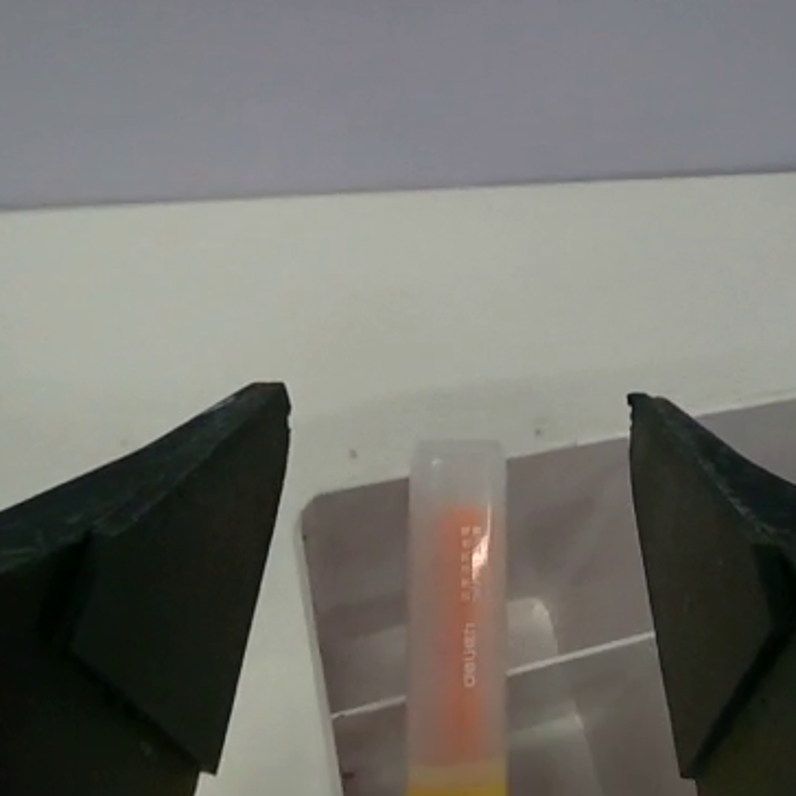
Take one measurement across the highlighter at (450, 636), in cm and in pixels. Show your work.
True size ≈ 2.2 cm
Endpoints: (410, 636), (504, 636)
Size in pixels = 504 - 410 = 94 px
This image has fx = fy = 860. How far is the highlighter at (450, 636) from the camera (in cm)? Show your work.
Distance = focal length × true size / size in pixels = 860 × 2.2 / 94 = 20.1 cm
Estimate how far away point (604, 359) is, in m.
0.406
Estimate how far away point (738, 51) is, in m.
0.415
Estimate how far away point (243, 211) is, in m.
0.422
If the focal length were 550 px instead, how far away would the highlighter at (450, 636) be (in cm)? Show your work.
Distance = focal length × true size / size in pixels = 550 × 2.2 / 94 = 12.9 cm
